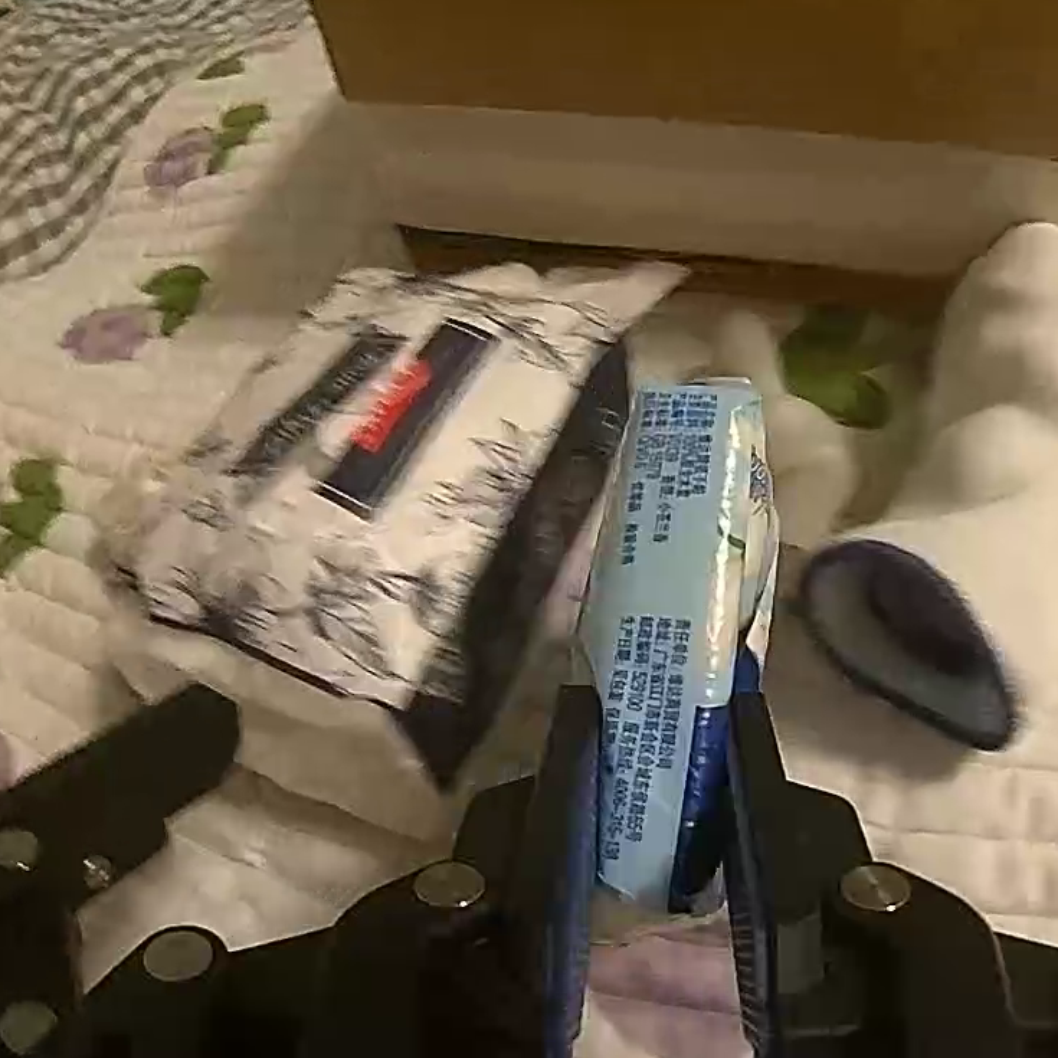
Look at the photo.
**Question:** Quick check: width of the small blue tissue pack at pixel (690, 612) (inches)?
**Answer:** Approx. 0.8 inches.

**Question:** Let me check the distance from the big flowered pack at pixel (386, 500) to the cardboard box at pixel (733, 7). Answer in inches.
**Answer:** Approx. 4.9 inches.

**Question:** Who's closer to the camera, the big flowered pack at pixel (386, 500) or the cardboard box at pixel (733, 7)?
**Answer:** The big flowered pack.

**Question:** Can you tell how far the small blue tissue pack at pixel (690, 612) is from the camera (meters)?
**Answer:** Approx. 0.110 meters.

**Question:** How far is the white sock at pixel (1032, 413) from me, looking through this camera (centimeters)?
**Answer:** Approx. 17.2 centimeters.

